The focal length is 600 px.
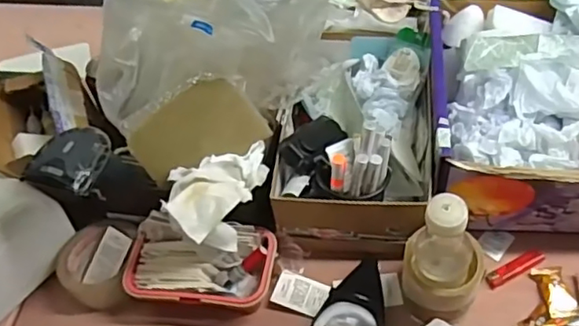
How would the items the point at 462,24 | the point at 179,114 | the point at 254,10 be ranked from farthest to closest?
1. the point at 462,24
2. the point at 179,114
3. the point at 254,10

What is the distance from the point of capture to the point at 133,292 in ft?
2.293

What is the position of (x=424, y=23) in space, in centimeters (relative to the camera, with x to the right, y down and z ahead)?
(18.8, -19.3, 80.7)

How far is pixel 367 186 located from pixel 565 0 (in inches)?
14.46

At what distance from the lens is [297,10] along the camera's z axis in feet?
2.145

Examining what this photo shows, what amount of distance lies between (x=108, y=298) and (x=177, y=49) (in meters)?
0.306

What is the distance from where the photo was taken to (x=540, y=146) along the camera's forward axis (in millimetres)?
637

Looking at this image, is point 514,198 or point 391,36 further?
point 391,36

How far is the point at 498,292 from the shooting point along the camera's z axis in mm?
688

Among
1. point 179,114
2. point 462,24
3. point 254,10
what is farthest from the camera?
point 462,24

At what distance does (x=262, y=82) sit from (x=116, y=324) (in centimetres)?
33.4

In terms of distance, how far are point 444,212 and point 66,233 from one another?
0.463 metres

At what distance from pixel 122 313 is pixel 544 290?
19.68 inches

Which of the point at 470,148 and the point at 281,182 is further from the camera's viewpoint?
the point at 281,182

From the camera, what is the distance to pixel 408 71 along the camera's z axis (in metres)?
0.802

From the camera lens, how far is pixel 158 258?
71.1 centimetres

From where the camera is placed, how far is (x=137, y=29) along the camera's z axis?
0.667 metres

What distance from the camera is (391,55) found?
824 mm

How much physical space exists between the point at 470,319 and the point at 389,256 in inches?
4.68

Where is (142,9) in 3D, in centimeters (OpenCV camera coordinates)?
(-15.8, -16.7, 66.4)

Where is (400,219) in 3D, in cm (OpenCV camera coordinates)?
(13.1, 6.7, 69.5)

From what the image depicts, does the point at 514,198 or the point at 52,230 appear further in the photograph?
the point at 52,230

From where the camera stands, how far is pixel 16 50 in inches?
43.76
